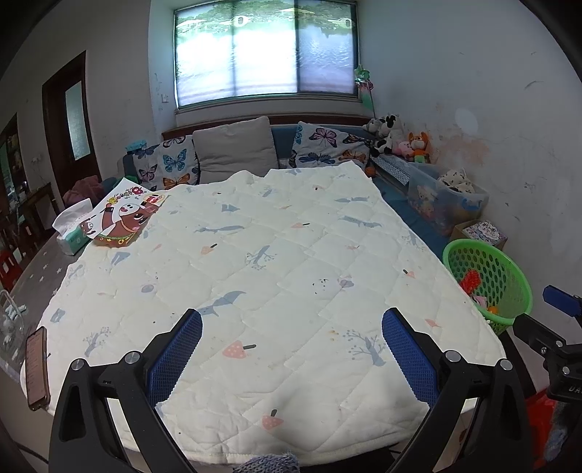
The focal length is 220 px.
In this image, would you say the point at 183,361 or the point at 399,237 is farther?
the point at 399,237

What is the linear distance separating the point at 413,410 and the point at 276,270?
10.34 inches

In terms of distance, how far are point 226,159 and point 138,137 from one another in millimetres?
967

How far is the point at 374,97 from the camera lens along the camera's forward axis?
1712mm

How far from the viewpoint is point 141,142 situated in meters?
1.48

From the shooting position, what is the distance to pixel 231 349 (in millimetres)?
228

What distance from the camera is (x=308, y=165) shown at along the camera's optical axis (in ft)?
5.05

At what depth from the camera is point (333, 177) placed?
0.62m

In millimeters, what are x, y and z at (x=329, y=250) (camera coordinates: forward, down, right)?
(367, 5, 65)

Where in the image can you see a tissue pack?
[73,229]

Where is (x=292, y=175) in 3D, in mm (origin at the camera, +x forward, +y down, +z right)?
(639, -215, 8)

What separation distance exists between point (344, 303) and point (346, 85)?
2608mm

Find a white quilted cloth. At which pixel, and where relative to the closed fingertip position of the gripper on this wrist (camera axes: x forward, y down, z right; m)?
(276, 262), offset (0.217, -0.012, -0.020)

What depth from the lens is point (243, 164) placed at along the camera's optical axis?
59.43 inches

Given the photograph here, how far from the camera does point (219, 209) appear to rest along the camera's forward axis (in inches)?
19.70

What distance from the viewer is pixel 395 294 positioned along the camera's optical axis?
28.4cm

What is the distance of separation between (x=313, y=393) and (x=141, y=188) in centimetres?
69.1

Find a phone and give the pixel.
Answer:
(36, 368)

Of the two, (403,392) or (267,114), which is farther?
(267,114)

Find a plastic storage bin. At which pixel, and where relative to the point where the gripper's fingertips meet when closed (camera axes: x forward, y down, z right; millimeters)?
[444,197], offset (715, -272, 720)

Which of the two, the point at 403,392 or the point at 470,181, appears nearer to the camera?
the point at 403,392

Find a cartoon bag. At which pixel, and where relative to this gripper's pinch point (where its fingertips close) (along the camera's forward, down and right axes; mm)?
(124,215), offset (339, -121, -437)
